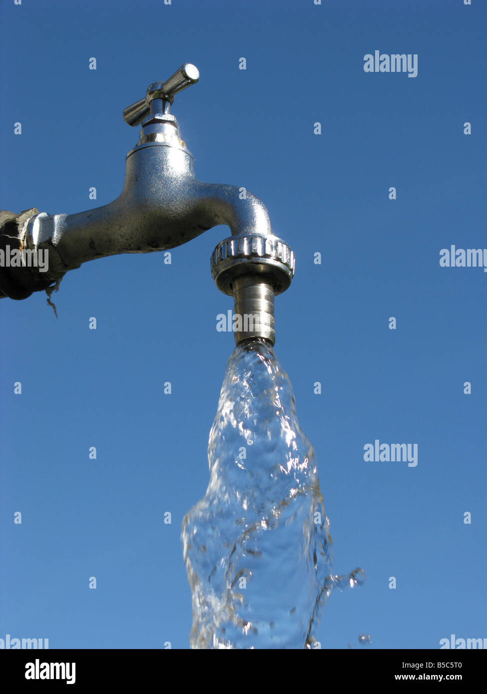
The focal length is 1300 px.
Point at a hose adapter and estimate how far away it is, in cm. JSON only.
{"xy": [252, 279], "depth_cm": 50.5}
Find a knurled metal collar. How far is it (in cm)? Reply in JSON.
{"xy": [252, 261], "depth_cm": 50.1}
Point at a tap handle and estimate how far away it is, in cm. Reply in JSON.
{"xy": [161, 93], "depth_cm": 56.3}
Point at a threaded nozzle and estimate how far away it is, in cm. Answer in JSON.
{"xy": [253, 308], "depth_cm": 50.1}
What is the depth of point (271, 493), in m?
0.513
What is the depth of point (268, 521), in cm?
51.0
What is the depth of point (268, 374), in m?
0.517
